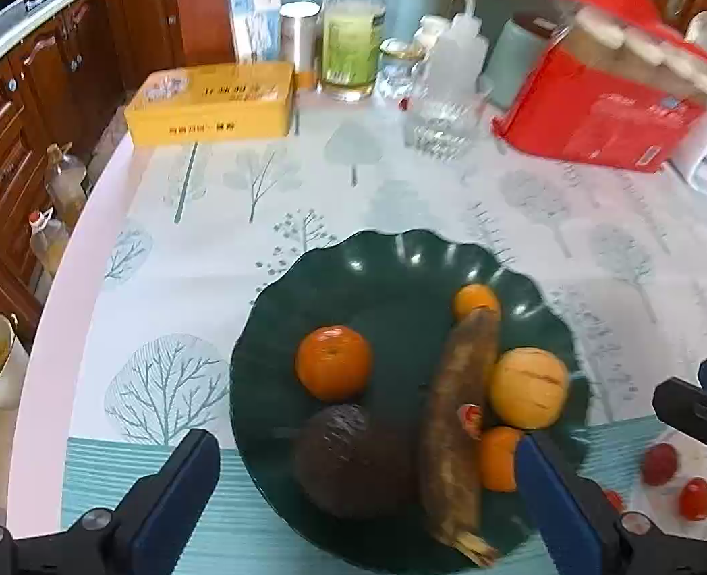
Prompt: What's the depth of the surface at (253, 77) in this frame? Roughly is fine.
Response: ~41 centimetres.

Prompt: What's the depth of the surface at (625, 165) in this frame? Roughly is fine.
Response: ~46 centimetres.

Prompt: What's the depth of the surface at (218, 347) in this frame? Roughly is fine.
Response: ~28 centimetres.

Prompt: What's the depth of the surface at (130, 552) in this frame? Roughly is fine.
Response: ~6 centimetres.

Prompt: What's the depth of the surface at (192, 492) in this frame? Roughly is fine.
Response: ~9 centimetres.

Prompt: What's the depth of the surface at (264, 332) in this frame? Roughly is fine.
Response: ~27 centimetres.

